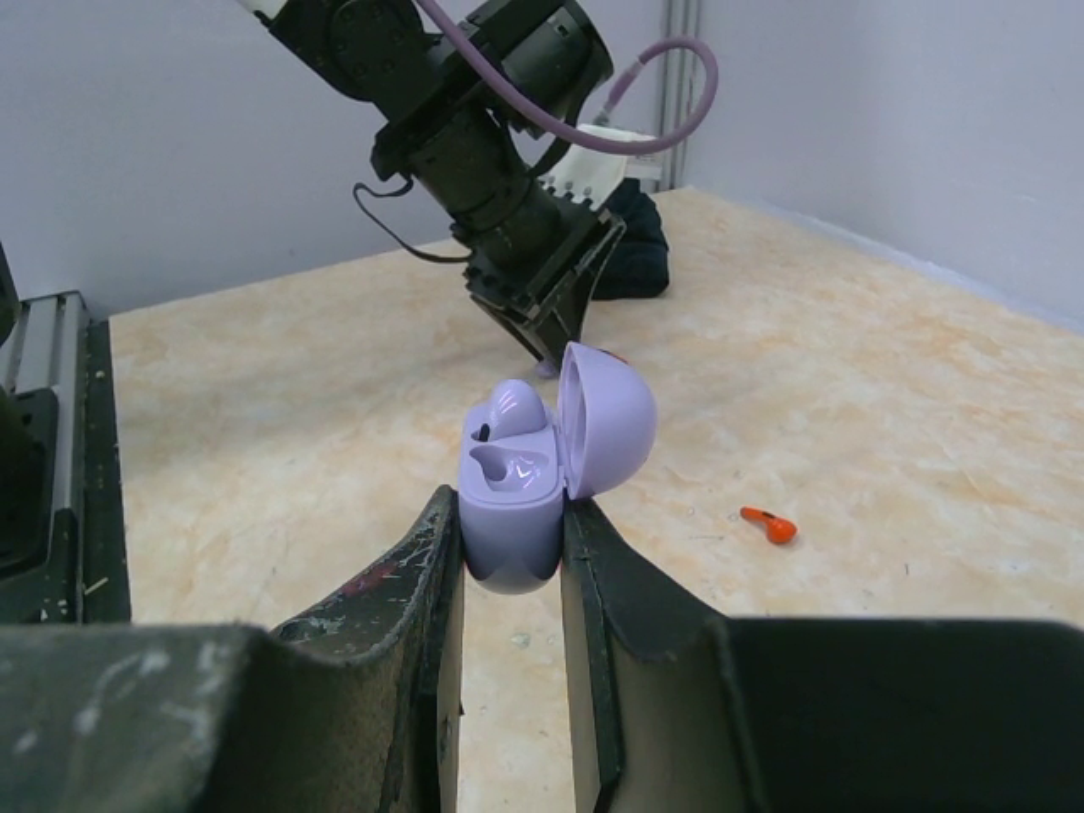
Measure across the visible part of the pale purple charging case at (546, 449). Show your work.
Physical size ≈ 4.7 cm
Edges: (464, 551), (619, 360)
Apparent size = √((619 − 464)² + (551 − 360)²) = 246 px
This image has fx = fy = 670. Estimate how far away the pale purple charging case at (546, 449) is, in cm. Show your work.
Distance = focal length × physical size ÷ apparent size = 670 × 4.7 ÷ 246 = 12.8 cm
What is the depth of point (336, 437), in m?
0.454
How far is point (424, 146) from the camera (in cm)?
35.4
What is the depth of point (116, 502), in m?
0.415
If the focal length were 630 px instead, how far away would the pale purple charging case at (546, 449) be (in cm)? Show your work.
Distance = focal length × physical size ÷ apparent size = 630 × 4.7 ÷ 246 = 12.0 cm
